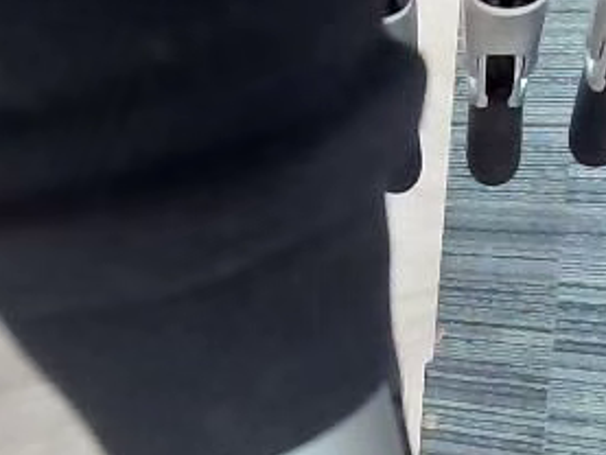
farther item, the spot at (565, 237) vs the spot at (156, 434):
The spot at (565, 237)
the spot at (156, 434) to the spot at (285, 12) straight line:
1.3 in
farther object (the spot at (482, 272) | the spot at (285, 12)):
The spot at (482, 272)
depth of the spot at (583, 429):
21.4 in
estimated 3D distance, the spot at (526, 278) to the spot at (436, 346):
4.1 in
